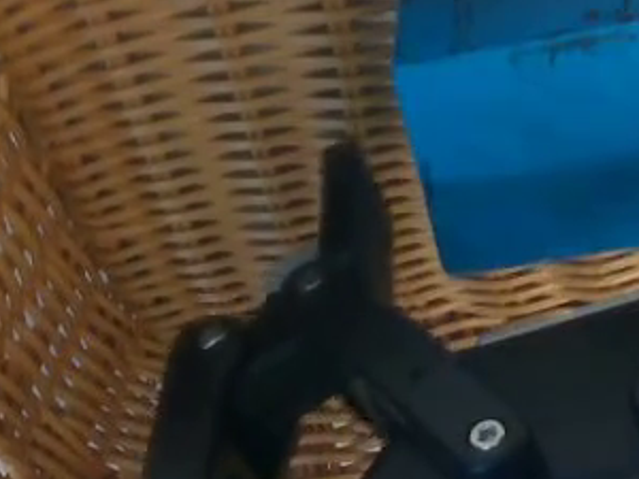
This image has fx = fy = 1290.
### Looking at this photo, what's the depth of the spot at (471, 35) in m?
0.231 m

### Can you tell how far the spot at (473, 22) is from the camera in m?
0.235 m

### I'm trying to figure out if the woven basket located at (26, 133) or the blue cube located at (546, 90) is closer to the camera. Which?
the blue cube

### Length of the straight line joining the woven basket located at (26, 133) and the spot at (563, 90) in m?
0.141 m

